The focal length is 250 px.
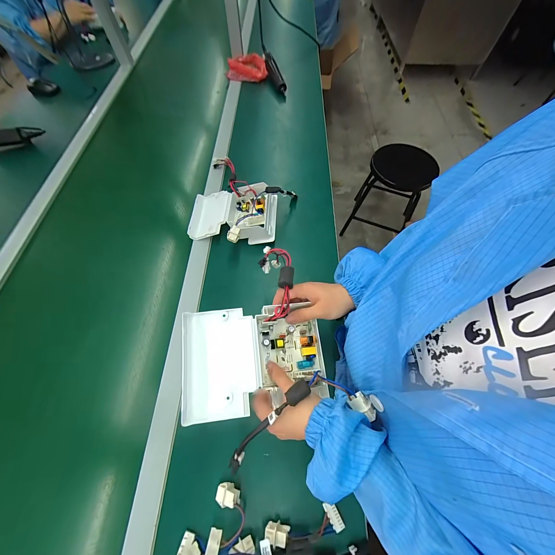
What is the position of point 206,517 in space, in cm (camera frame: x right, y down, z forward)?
(-10.2, 34.4, 35.7)

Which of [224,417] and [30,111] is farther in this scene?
[30,111]

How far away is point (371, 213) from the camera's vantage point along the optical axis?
1674mm

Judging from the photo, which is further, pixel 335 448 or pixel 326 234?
pixel 326 234

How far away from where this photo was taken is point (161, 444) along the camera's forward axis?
399 mm

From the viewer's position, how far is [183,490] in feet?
1.216

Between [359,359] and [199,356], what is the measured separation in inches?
7.94

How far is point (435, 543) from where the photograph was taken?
201mm

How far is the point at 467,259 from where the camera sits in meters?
0.186

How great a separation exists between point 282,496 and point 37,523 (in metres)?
0.667

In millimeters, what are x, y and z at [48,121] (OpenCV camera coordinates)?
(-838, -572, 910)

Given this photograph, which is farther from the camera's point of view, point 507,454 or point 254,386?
point 254,386

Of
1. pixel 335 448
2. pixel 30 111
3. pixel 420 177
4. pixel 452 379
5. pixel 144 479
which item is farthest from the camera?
pixel 420 177

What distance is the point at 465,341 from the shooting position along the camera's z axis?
0.181 meters

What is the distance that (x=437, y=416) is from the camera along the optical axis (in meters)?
0.167

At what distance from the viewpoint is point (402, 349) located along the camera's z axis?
206mm

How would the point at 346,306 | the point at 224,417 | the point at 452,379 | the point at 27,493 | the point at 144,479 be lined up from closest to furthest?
1. the point at 452,379
2. the point at 224,417
3. the point at 346,306
4. the point at 144,479
5. the point at 27,493

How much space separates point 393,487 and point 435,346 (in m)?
0.144

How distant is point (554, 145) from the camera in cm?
18.3

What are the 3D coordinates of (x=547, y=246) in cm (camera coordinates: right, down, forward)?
(15.6, -1.8, 14.3)

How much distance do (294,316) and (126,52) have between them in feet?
3.791

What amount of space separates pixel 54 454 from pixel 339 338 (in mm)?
862

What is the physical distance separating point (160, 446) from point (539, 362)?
0.479 metres
